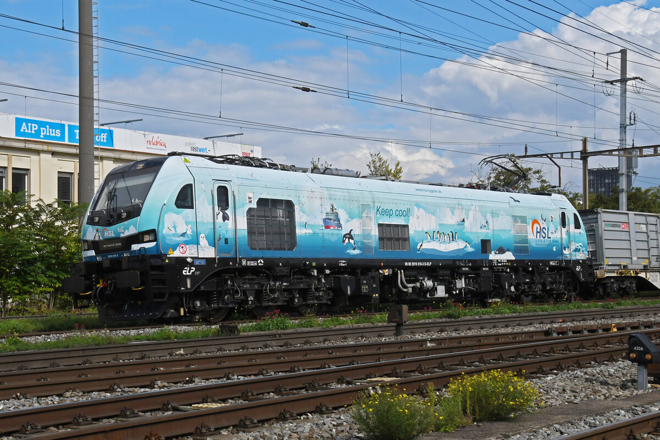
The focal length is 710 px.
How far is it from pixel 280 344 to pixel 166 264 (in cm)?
347

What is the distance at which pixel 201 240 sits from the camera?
15703 millimetres

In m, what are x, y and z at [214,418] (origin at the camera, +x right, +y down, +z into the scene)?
(-1.14, 1.98, 7.07)

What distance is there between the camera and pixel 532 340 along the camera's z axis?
13.9 metres

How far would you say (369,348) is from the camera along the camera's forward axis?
41.1 ft

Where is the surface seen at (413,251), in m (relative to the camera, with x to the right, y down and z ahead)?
(2.39, 0.89, 20.44)

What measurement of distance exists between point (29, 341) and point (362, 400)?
9.25m

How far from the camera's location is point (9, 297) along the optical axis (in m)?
20.0

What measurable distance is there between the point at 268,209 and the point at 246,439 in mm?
10500

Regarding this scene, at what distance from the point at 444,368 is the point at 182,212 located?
7.24 metres

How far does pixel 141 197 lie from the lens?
15461 millimetres

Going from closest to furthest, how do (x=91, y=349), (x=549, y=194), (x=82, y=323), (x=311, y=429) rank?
(x=311, y=429)
(x=91, y=349)
(x=82, y=323)
(x=549, y=194)

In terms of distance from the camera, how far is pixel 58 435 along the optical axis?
5.86 m

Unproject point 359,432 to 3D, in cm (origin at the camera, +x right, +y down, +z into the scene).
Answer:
(30, 214, 718)

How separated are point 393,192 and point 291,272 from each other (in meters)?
4.40

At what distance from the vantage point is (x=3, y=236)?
63.7 feet

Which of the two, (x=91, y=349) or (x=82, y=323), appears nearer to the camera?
(x=91, y=349)

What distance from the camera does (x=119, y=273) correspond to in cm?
1496

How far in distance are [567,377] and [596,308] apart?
12733mm

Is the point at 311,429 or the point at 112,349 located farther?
the point at 112,349

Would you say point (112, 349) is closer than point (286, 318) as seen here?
Yes

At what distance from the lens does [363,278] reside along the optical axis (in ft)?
62.2

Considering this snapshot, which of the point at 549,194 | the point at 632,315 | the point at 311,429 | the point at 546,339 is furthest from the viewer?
the point at 549,194
